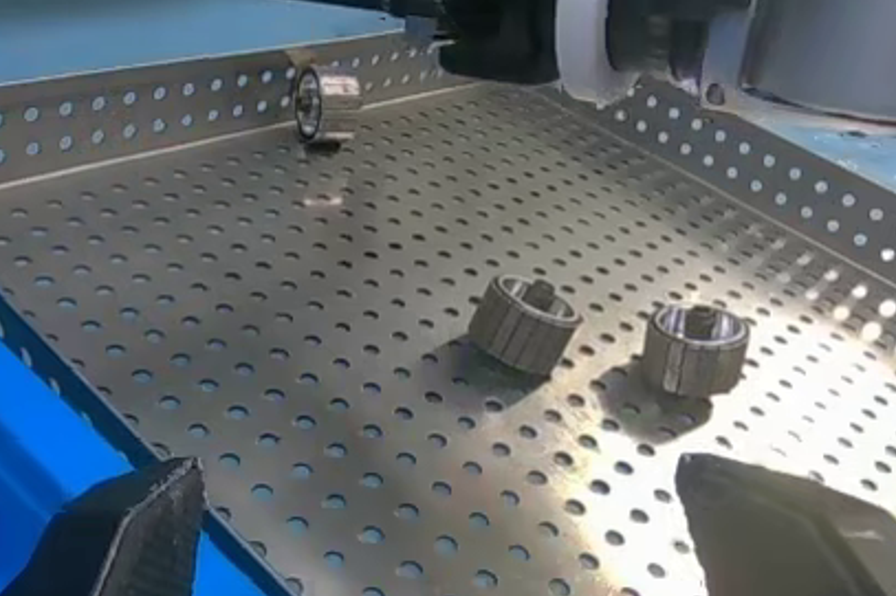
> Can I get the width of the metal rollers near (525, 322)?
Roughly 1.3 in.
